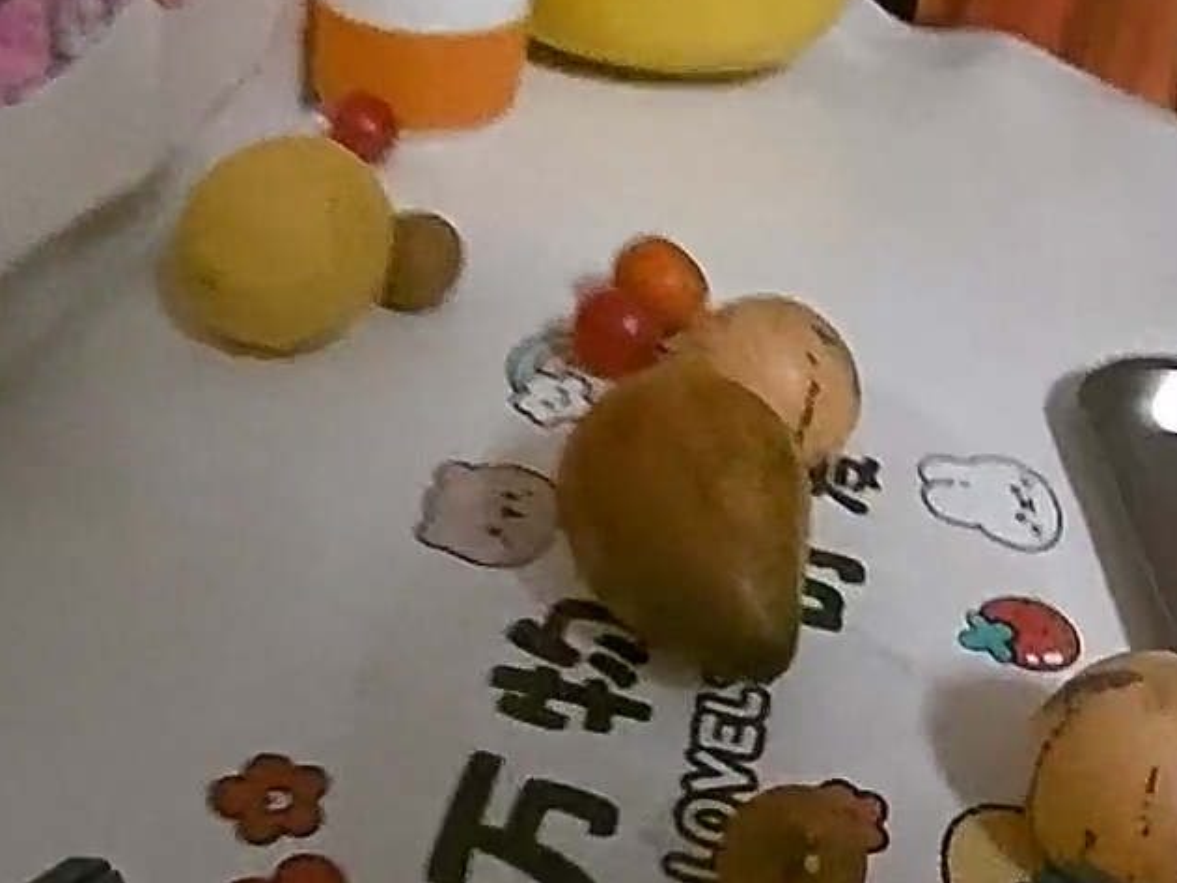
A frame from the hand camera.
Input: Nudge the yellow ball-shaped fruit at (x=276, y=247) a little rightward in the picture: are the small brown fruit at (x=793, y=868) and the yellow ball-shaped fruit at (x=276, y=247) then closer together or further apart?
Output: closer together
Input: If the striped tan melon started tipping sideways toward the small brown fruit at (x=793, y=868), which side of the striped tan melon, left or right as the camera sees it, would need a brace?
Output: left
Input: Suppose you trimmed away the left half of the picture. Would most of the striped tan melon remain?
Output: yes
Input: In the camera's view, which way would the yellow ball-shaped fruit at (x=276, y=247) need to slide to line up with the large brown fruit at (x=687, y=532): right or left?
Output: right
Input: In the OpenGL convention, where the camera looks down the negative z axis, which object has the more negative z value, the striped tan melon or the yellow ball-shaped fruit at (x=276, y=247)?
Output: the yellow ball-shaped fruit
